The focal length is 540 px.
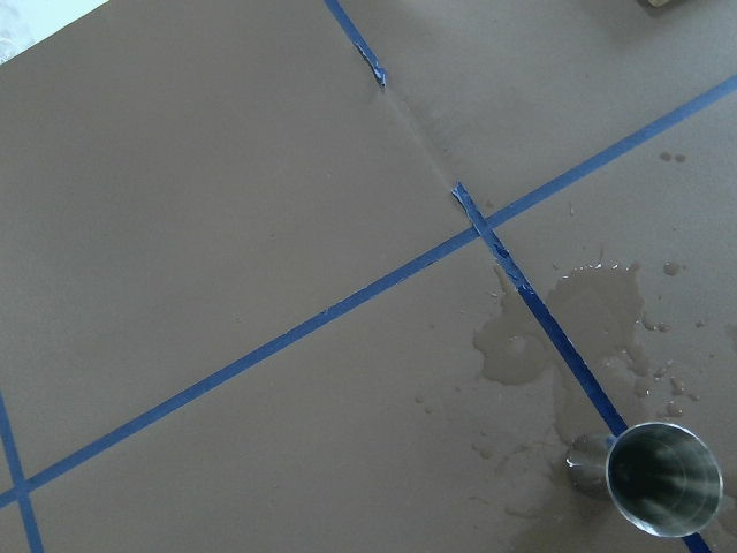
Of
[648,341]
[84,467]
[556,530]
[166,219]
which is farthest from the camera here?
[166,219]

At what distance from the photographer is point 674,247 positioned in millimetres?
372

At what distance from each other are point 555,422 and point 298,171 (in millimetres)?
272

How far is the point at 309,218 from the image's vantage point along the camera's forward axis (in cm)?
42.8

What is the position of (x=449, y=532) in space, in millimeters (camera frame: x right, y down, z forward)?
(52, 165, 348)

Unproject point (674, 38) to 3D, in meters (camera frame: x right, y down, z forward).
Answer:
(0.238, -0.188, 0.415)

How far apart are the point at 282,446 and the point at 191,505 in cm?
7.8

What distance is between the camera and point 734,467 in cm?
32.9

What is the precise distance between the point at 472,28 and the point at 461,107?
0.250 feet

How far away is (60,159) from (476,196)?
374 millimetres

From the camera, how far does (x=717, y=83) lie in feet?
1.310

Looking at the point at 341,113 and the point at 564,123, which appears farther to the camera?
the point at 341,113

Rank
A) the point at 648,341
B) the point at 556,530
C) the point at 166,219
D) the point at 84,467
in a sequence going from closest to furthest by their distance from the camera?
the point at 556,530
the point at 648,341
the point at 84,467
the point at 166,219

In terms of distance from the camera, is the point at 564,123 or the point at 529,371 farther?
the point at 564,123

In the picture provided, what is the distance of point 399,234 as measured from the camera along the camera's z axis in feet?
1.347

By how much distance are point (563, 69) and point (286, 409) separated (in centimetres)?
34.0

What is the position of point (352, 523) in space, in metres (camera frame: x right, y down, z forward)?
(-0.011, 0.164, 0.360)

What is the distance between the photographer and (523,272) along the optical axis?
386 mm

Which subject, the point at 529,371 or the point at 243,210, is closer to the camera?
the point at 529,371

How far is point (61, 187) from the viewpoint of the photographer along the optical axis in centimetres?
47.9

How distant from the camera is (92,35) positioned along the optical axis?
0.522 meters

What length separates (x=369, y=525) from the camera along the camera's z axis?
358 mm

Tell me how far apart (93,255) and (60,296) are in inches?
1.72
